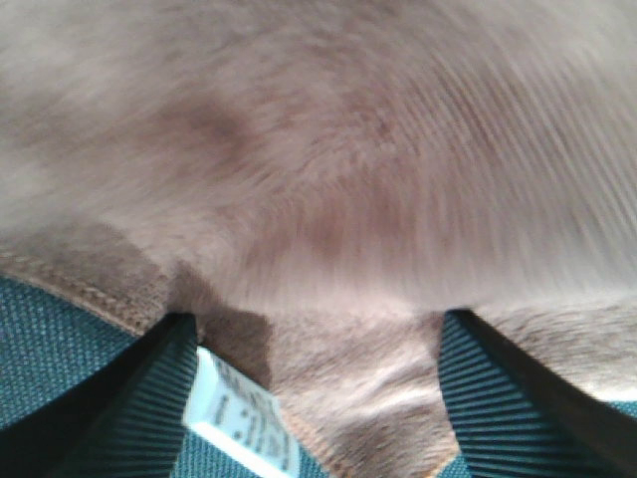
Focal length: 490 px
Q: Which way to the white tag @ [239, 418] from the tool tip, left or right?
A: left
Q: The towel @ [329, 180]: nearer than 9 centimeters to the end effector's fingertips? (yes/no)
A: Yes
